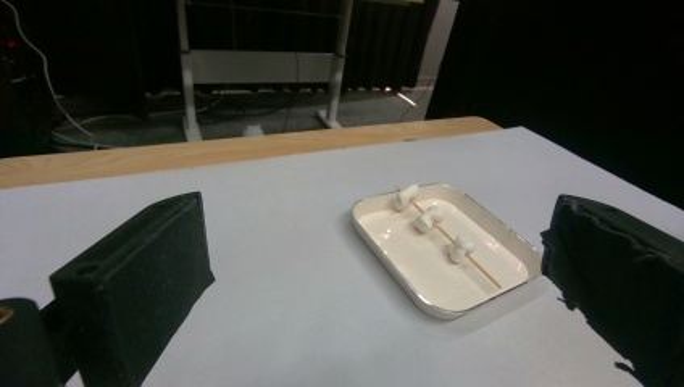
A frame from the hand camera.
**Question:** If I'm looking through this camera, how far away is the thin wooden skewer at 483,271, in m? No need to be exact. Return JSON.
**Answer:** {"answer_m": 0.32}

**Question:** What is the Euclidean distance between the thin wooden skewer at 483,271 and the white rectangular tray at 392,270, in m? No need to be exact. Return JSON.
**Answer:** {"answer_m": 0.09}

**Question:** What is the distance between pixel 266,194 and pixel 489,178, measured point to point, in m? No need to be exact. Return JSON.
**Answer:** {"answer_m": 0.31}

